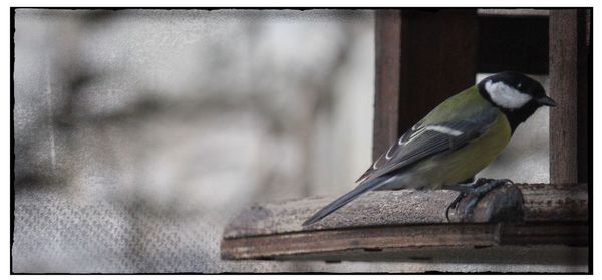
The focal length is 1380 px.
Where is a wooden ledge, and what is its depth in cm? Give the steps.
Pixel: (419, 229)
Edges: (224, 235), (585, 223)
Span in pixels = sqrt((585 - 224)**2 + (235 - 223)**2) = 361 px
Actual span ~ 17.1 cm
Distance = focal length * actual span / span in pixels = 1380 * 17.1 / 361 = 65.4 cm
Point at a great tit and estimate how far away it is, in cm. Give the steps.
Pixel: (452, 140)
Edges: (303, 224), (540, 85)
Span in pixels = sqrt((540 - 303)**2 + (224 - 85)**2) = 275 px
Actual span ~ 13.1 cm
Distance = focal length * actual span / span in pixels = 1380 * 13.1 / 275 = 65.7 cm
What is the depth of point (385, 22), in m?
0.691
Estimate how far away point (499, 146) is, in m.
0.661
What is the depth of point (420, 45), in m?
0.689
